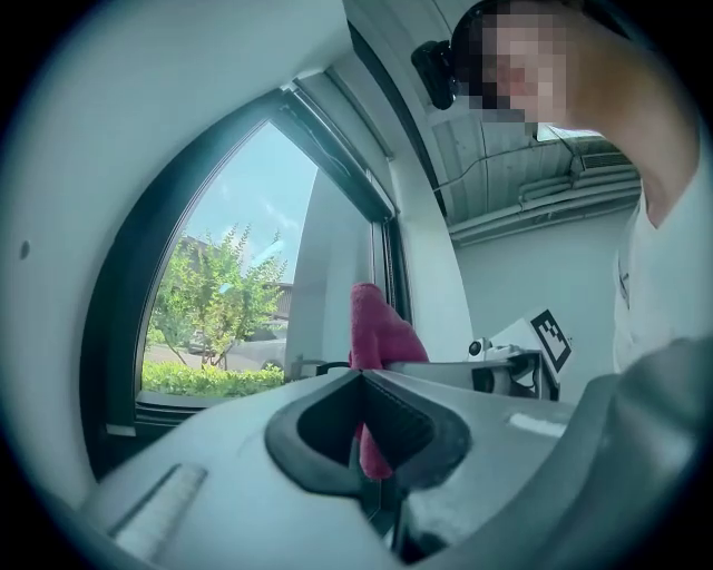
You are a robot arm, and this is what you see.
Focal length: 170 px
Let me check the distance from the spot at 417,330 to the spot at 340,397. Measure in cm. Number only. 63.3
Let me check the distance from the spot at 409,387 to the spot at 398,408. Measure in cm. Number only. 1.2
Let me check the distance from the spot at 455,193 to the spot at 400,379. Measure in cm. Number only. 231.9
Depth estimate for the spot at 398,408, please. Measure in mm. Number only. 70
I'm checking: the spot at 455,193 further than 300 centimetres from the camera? No
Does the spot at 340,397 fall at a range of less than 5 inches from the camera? Yes
